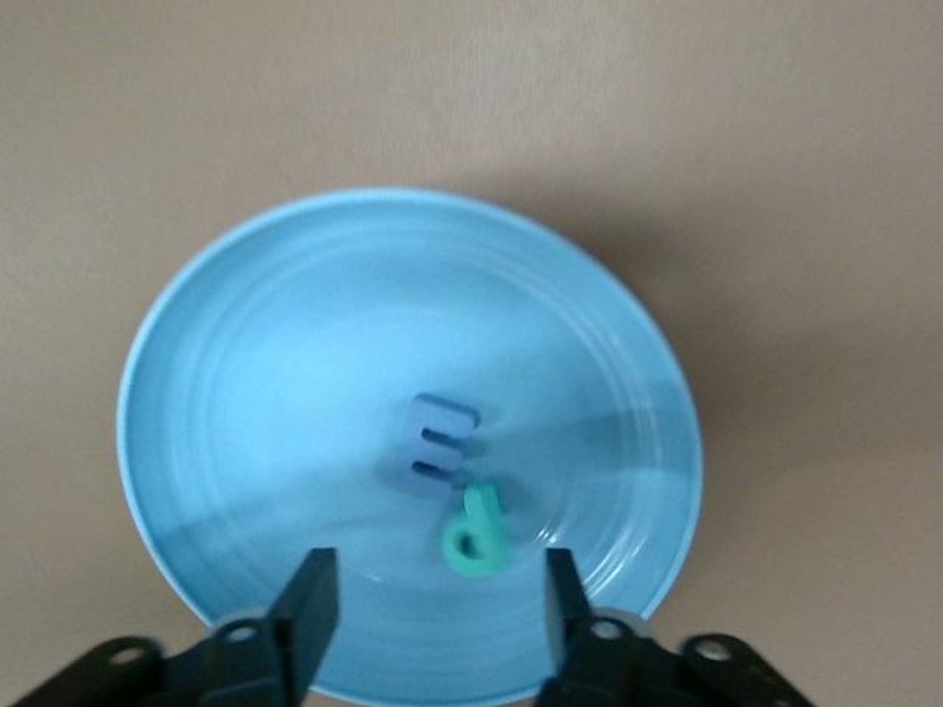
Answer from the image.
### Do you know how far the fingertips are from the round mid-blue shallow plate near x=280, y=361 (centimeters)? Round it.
9 cm

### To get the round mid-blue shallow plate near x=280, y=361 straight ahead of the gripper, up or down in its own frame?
up

